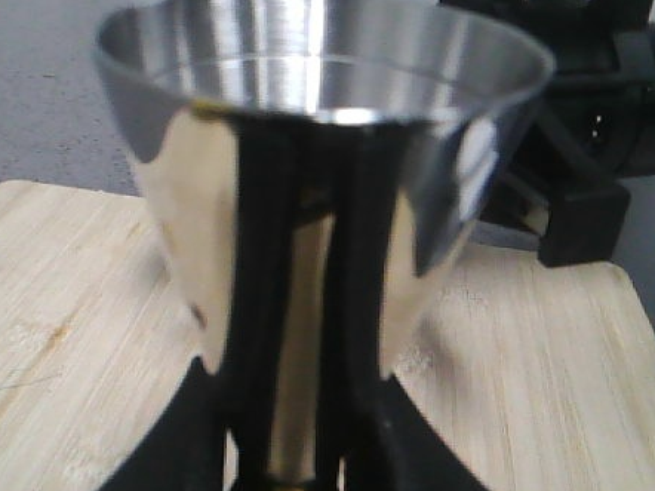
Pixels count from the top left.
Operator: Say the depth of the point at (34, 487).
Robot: Approx. 19.1 cm
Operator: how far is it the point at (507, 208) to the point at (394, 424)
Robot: Approx. 12.0 cm
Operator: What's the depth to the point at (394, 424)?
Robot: Approx. 9.0 cm
